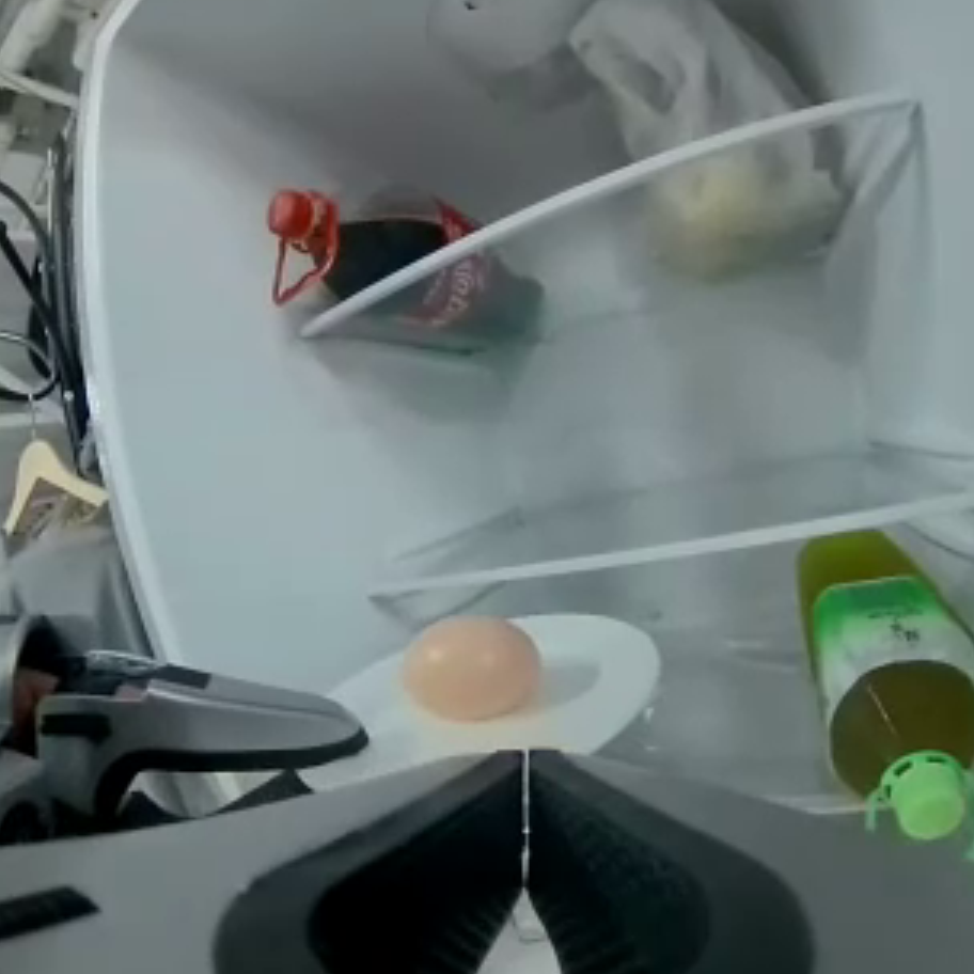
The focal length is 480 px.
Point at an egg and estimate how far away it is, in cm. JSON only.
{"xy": [472, 668], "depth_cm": 17.2}
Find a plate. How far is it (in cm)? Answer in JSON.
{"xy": [578, 719], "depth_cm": 15.7}
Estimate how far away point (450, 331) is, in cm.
43.3
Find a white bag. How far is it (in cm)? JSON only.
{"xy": [757, 193], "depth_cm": 28.7}
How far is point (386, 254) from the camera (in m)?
0.304
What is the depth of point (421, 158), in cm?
42.0
